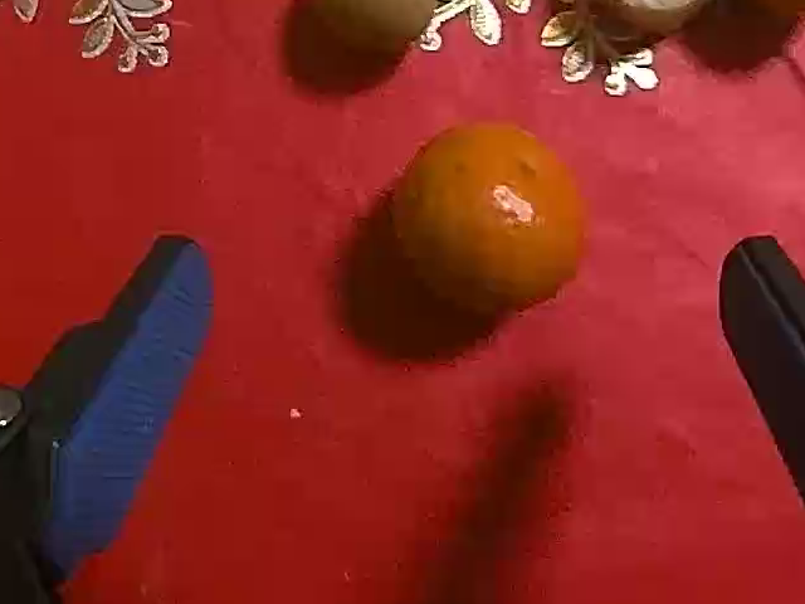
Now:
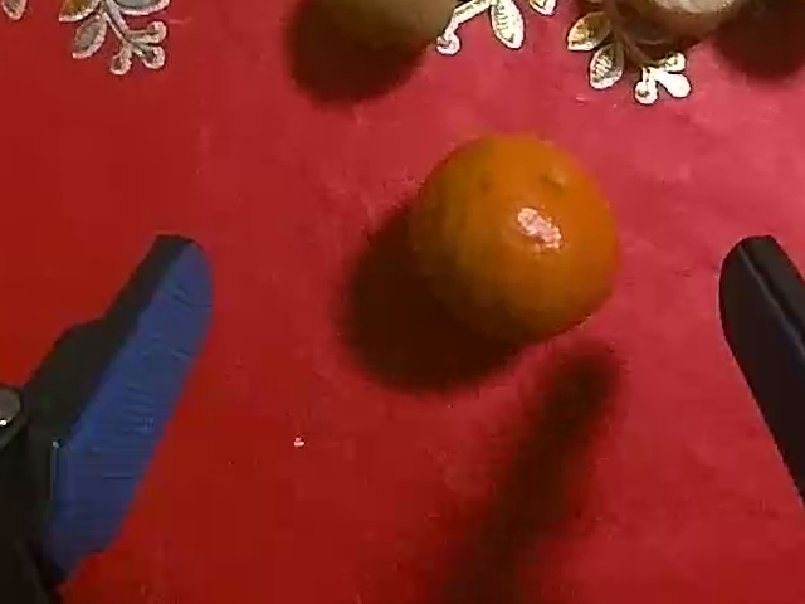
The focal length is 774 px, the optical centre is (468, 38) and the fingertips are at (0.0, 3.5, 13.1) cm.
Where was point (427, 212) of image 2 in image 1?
[409, 200]
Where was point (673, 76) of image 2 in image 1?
[641, 69]
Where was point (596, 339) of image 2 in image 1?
[573, 320]
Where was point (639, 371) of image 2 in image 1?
[616, 356]
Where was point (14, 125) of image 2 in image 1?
[27, 122]
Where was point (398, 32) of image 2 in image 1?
[385, 36]
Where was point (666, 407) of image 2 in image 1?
[643, 389]
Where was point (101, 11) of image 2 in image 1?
[108, 14]
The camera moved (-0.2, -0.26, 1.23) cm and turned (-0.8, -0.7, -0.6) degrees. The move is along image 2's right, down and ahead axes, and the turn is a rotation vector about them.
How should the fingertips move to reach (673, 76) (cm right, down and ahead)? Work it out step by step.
Match in image 1: (641, 69)
Lens distortion: too large to triangulate
Depth ≈ 15.8 cm
Right of the camera = (x − centre x) × depth ÷ focal length = (673 − 468) × 15.8 ÷ 774 = 4.2 cm
Down from the camera = (y − centre y) × depth ÷ focal length = (76 − 38) × 15.8 ÷ 774 = 0.8 cm
From the fingertips = (right, down, depth) − fingertips = (4.2, 0.8, 15.8) − (0.0, 3.5, 13.1) = (4.2, -2.7, 2.7) cm
If I closed now, would that point be between the fingertips? no
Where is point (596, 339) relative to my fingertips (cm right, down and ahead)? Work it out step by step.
Match in image 1: (573, 320)
Lens distortion: too large to triangulate
Depth ≈ 14.0 cm
Right of the camera ≈ 2.5 cm
Down from the camera ≈ 5.8 cm
From the fingertips = (right, down, depth) − fingertips = (2.5, 5.8, 14.0) − (0.0, 3.5, 13.1) = (2.5, 2.3, 0.9) cm
If I closed now, would that point be between the fingertips? no
